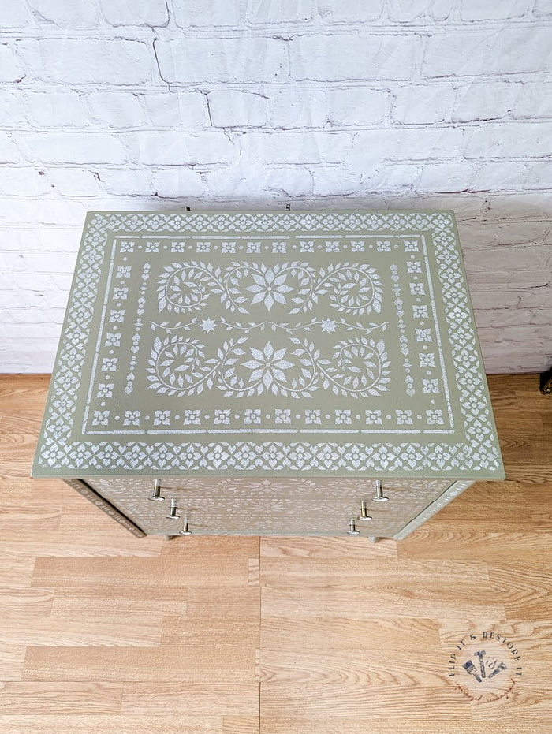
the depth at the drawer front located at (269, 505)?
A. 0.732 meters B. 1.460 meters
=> B.
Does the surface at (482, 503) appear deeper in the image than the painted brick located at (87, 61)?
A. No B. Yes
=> B.
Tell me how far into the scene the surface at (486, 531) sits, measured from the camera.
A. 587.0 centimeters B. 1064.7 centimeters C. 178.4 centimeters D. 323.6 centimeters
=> C.
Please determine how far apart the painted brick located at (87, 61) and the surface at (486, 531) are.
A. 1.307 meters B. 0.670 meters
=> A.
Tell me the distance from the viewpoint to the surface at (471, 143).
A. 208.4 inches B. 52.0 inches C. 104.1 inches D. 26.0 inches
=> B.
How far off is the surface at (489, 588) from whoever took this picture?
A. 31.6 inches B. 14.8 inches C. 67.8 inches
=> C.
